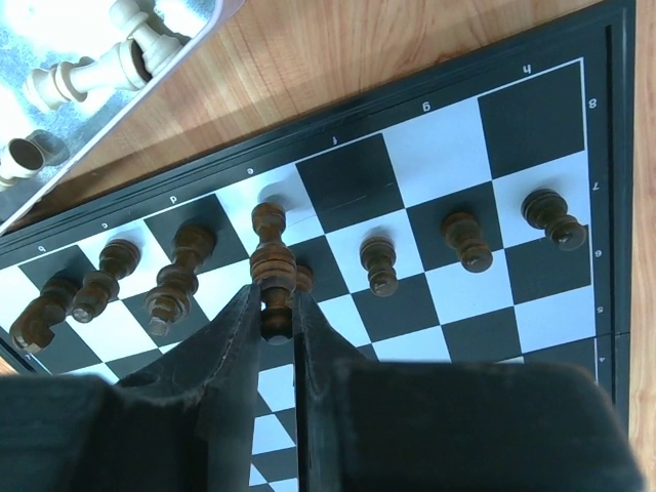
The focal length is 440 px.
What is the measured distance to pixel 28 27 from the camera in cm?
15.7

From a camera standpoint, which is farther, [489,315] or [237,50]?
[489,315]

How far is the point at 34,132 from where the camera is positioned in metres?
0.179

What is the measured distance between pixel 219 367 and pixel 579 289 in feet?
0.632

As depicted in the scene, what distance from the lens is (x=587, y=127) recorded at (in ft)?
0.561

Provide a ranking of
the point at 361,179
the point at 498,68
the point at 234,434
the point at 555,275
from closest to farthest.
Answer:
the point at 234,434 < the point at 498,68 < the point at 361,179 < the point at 555,275

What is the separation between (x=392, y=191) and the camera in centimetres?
18.2

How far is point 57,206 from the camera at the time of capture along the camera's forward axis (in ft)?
0.666

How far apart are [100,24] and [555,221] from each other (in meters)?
0.187

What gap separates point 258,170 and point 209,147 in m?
0.032

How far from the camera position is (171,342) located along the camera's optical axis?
0.226 m

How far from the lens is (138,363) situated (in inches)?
9.23

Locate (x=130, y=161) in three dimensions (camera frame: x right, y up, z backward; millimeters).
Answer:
(-89, 38, -192)

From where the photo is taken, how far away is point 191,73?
6.78 inches

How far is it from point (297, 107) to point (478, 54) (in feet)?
0.230

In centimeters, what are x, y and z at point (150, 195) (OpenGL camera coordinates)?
(-7.5, 2.1, -18.1)

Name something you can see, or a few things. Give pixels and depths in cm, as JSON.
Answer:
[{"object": "board", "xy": [479, 133], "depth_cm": 17.0}]

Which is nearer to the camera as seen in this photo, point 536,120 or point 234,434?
point 234,434
